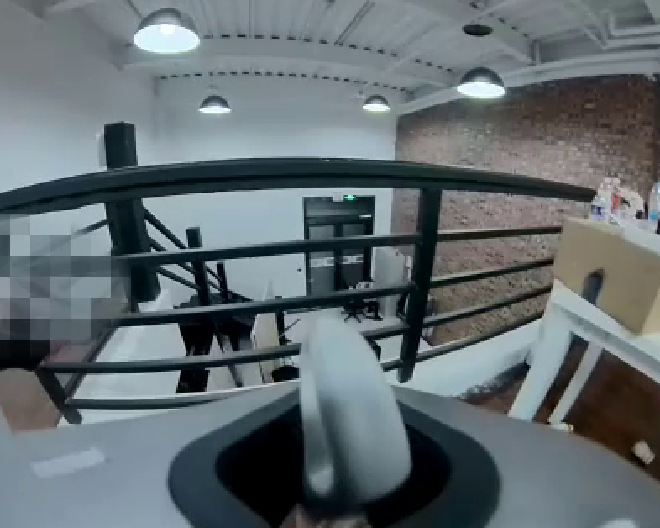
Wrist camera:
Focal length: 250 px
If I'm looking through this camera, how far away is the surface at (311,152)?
218.1 inches

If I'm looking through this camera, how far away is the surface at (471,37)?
100.5 inches

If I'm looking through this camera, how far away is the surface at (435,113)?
178.9 inches

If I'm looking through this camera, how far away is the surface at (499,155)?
130.1 inches

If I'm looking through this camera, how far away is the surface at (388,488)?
2.6 inches

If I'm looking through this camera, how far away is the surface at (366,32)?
113.4 inches

